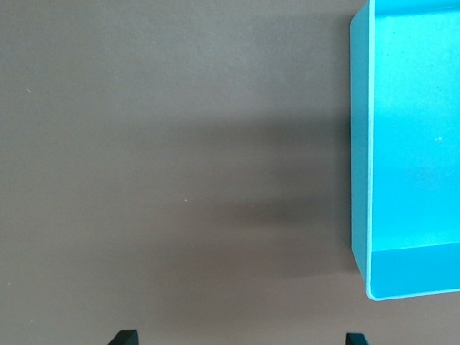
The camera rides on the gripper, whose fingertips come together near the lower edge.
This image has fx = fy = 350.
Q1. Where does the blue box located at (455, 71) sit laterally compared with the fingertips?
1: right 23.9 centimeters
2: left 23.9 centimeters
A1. 1

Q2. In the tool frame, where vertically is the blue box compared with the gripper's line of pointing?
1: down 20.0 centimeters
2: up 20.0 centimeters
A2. 2

